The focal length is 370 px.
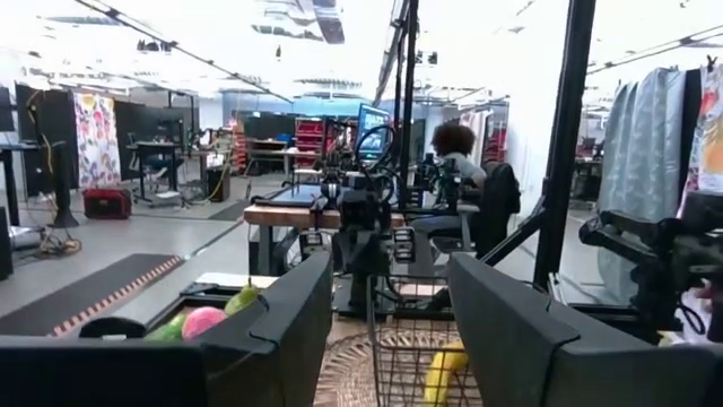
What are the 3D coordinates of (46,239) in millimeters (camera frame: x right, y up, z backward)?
(-2880, -297, -3285)

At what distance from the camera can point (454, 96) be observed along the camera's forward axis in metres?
5.07

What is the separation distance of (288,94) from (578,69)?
500.3 centimetres

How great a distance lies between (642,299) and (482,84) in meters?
4.81

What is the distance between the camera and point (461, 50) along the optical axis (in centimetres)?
490.7

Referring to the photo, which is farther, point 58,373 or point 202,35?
point 202,35

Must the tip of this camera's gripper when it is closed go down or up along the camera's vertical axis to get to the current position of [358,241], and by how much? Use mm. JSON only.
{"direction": "down", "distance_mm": 34}

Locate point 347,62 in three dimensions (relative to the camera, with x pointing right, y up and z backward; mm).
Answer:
(-233, 2027, -5155)

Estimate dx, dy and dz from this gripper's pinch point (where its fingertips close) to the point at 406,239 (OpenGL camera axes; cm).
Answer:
(5.5, -3.1, -45.7)

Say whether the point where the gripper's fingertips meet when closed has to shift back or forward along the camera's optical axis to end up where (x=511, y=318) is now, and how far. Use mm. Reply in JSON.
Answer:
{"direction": "back", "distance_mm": 39}

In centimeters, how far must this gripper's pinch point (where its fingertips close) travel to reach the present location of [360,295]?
63.9

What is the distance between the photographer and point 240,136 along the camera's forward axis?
17.702ft

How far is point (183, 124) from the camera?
17.060 feet

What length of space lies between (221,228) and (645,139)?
4058 millimetres

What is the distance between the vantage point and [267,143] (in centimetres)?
545.7

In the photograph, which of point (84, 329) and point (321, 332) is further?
point (84, 329)

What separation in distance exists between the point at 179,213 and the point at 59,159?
145.0 centimetres

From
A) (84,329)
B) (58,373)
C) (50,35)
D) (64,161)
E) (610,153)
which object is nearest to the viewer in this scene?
(58,373)

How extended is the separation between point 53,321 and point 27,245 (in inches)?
59.84

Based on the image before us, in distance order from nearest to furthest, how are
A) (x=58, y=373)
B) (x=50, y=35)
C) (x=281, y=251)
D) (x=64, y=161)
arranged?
(x=58, y=373)
(x=281, y=251)
(x=64, y=161)
(x=50, y=35)

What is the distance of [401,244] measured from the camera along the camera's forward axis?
1.833ft

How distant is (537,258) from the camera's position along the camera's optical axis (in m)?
0.71

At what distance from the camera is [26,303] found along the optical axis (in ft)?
7.89

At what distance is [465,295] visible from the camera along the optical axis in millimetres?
92

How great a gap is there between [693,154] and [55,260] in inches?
186.64

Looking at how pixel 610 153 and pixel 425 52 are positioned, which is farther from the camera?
pixel 425 52

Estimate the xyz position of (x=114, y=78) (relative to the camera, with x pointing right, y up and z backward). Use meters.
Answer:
(-3.440, 1.764, -4.996)
